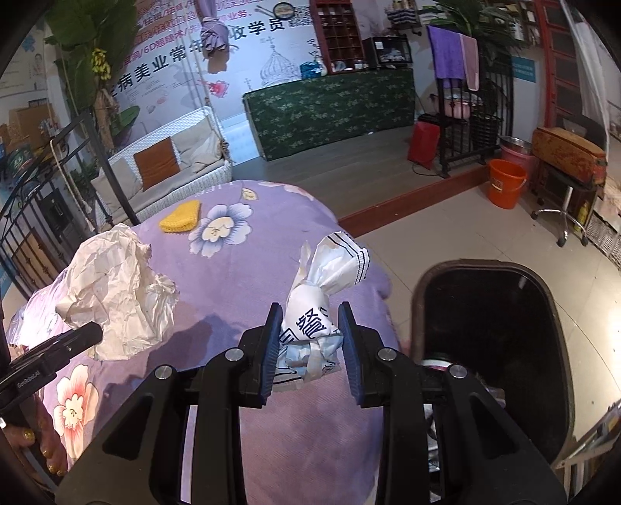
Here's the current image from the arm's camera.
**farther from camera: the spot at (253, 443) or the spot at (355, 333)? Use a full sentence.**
As for the spot at (253, 443) and the spot at (355, 333), the farther away is the spot at (253, 443).

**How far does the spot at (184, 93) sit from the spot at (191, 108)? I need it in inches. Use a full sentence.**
The spot at (191, 108) and the spot at (184, 93) are 8.4 inches apart.

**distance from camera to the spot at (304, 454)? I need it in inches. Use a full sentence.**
The camera sees the spot at (304, 454) at a depth of 5.4 inches.

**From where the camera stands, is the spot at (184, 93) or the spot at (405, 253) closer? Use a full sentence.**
Of the spot at (184, 93) and the spot at (405, 253), the camera is closer to the spot at (405, 253).

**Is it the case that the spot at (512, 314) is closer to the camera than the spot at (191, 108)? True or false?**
true

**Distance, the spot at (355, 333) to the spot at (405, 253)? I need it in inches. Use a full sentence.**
The 3D distance between the spot at (355, 333) and the spot at (405, 253) comes to 44.9 inches.

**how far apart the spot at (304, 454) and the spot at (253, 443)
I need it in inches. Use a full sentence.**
From the spot at (304, 454) to the spot at (253, 443) it is 1.7 inches.

